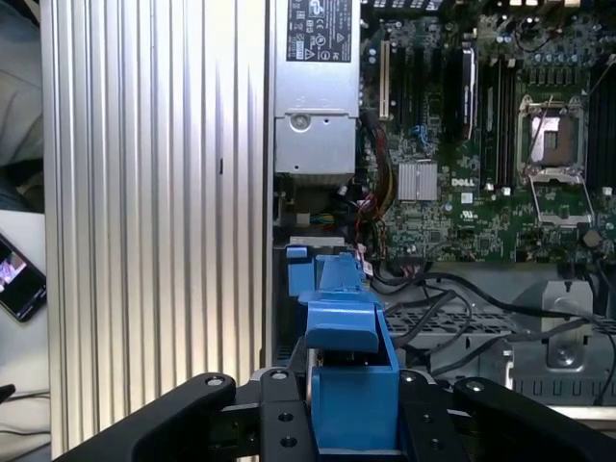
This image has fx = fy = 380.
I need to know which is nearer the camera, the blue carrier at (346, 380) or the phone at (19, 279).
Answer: blue carrier
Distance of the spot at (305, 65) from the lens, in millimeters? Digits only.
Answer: 294
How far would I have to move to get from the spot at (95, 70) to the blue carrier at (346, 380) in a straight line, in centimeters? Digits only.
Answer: 50
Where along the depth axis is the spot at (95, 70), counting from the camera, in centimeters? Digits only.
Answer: 45
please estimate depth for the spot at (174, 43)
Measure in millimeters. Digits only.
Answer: 451
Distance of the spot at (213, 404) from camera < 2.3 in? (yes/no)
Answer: no
